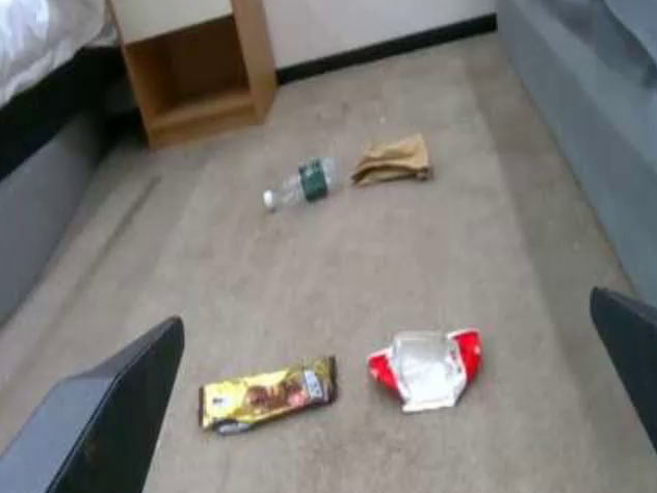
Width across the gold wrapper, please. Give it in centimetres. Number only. 6.5
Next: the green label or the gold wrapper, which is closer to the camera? gold wrapper
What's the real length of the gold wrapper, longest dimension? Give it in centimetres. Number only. 20.5
